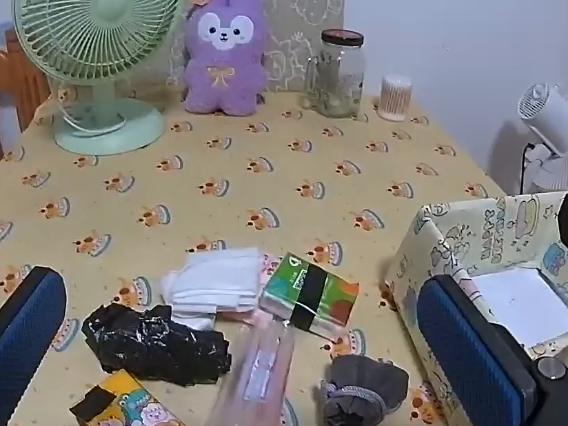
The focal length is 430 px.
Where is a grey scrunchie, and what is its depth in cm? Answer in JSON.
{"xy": [362, 392], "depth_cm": 23.1}
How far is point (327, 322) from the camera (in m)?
0.31
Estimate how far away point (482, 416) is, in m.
0.06
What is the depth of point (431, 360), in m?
0.26
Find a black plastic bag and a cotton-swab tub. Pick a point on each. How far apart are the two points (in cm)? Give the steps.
Black plastic bag: pixel (157, 344), depth ~ 26.7 cm
Cotton-swab tub: pixel (397, 97), depth ~ 69.9 cm
Offset across the image ~ 40.0 cm
Depth offset = 69.9 - 26.7 = 43.2 cm
Distance = sqrt(offset across the image**2 + depth offset**2) = sqrt(40.0**2 + 43.2**2) = 58.9 cm
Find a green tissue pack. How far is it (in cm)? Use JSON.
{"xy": [307, 296], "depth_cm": 32.4}
